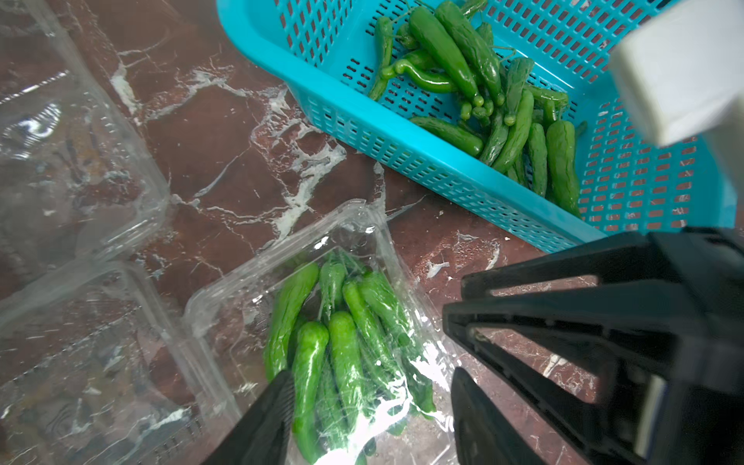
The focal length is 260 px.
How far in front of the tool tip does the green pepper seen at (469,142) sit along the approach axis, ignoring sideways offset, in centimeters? 19.3 centimeters
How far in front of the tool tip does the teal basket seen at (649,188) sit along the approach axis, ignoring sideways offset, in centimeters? 14.9 centimeters
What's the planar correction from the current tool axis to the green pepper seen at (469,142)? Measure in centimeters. 9.3 centimeters right and 4.7 centimeters up
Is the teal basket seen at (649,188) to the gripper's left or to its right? Right
